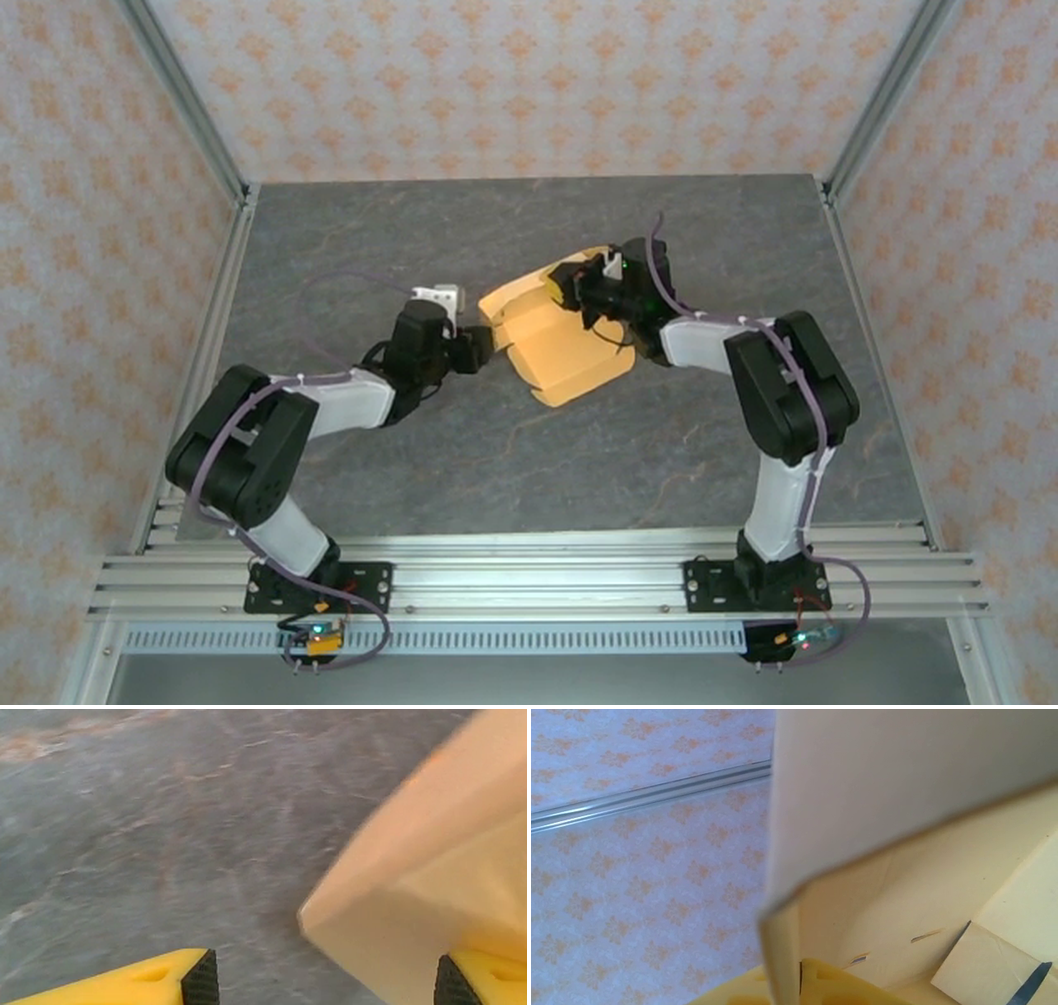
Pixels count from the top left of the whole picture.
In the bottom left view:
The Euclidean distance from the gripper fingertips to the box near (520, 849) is 4.5 centimetres.
